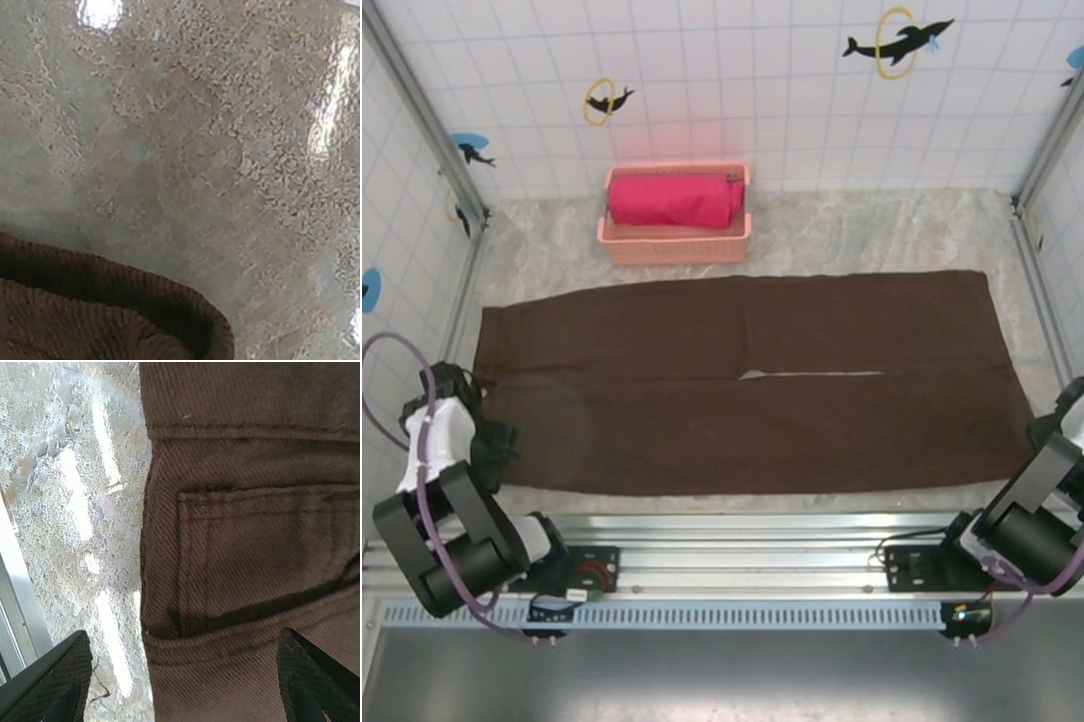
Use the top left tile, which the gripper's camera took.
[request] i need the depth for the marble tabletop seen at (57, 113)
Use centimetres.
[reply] 11.6 cm.
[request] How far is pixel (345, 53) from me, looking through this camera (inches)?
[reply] Depth: 4.5 in.
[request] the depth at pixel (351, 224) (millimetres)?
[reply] Maybe 119 mm.
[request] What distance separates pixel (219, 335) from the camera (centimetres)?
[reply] Approximately 11.1 cm.
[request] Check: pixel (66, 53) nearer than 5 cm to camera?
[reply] no
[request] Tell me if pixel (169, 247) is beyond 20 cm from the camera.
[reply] no
